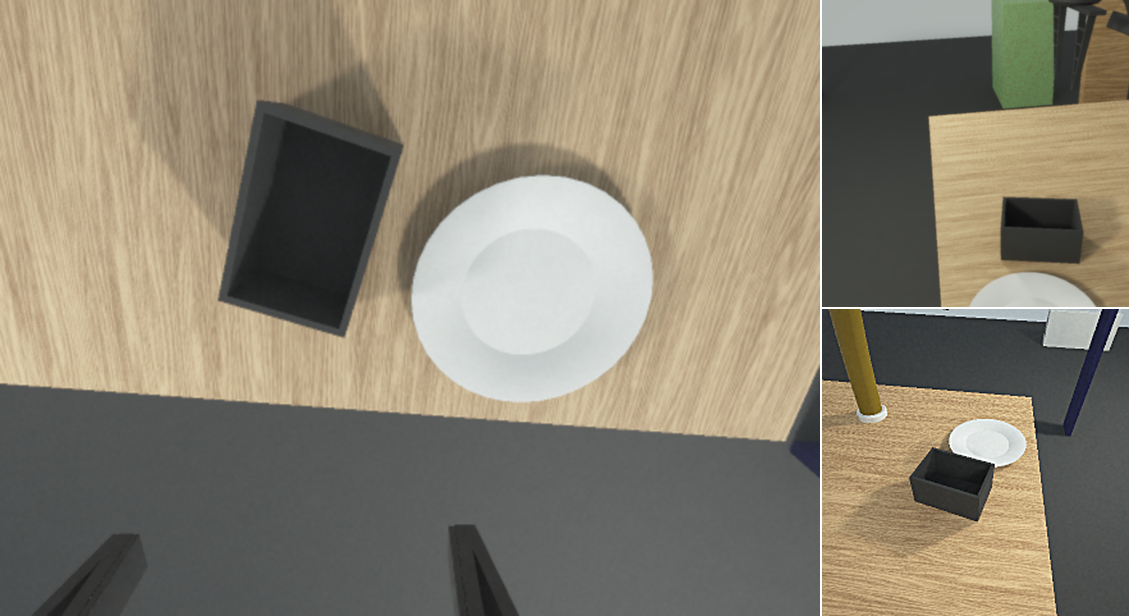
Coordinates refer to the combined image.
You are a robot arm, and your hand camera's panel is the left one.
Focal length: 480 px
Given 200 millimetres, is the plate at x=532, y=289 nearer the camera than that? Write 1 for yes and 0 for no.
0

Tell me the depth offset from the bin at x=306, y=217 to the spot at pixel x=45, y=437. Measure in mm.
826

checking depth order, the spot at pixel x=255, y=496 or the spot at pixel x=577, y=335 nearer the camera?
spot at pixel x=577, y=335

Who's farther from the camera here, the spot at pixel x=299, y=208 or the spot at pixel x=261, y=437?
spot at pixel x=261, y=437

